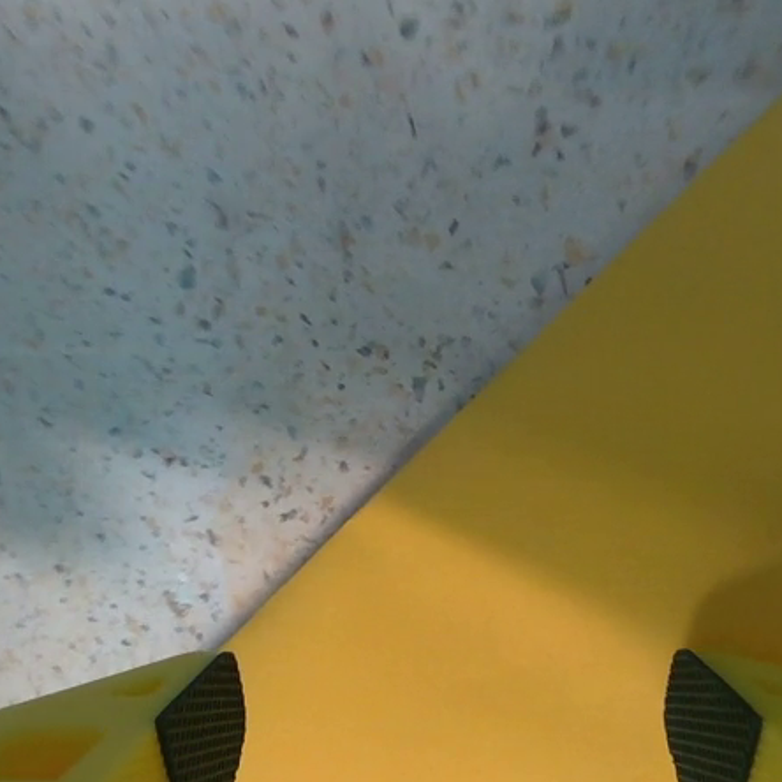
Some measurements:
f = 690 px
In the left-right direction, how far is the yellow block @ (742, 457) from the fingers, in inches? right 1.6 inches
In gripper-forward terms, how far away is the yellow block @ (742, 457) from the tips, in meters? 0.018 meters
